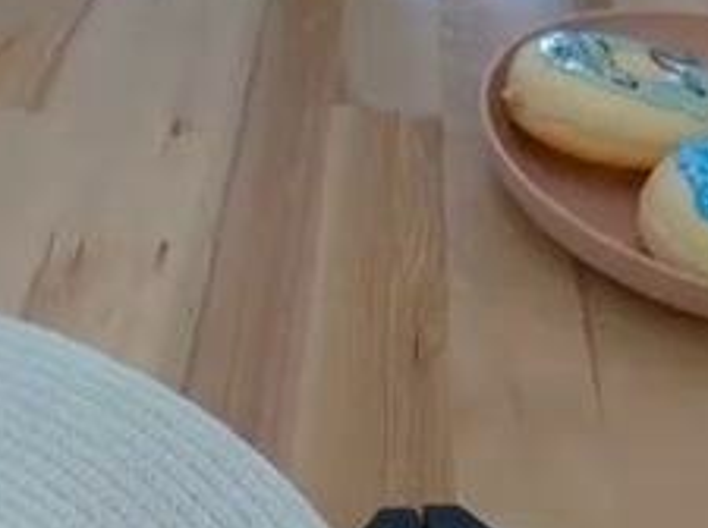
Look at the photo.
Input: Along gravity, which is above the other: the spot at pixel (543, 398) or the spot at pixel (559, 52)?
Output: The spot at pixel (559, 52)
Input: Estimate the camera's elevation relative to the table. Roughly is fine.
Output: About 21 cm
